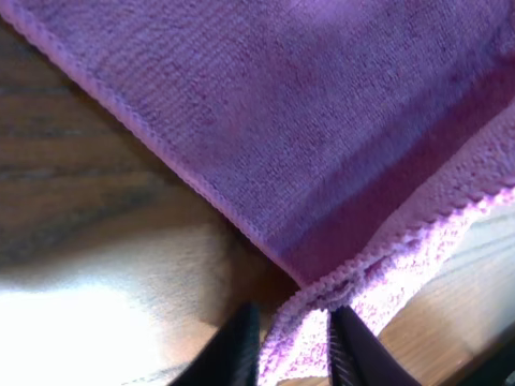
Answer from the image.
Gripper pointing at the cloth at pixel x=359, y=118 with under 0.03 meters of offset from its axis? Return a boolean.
False
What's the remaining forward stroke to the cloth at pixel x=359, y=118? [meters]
0.055 meters
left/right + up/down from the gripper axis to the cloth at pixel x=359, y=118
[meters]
0.027 meters to the right and 0.041 meters up
